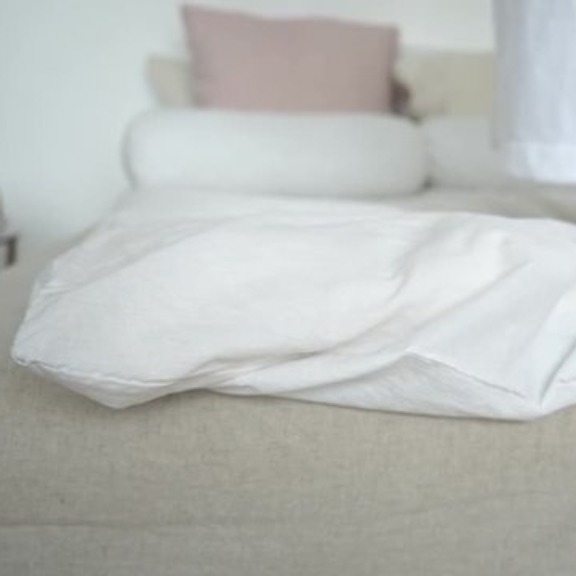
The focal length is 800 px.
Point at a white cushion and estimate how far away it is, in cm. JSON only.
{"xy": [276, 152], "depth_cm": 181.6}
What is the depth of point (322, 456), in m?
0.784
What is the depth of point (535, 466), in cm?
79.2
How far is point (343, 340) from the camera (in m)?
0.780
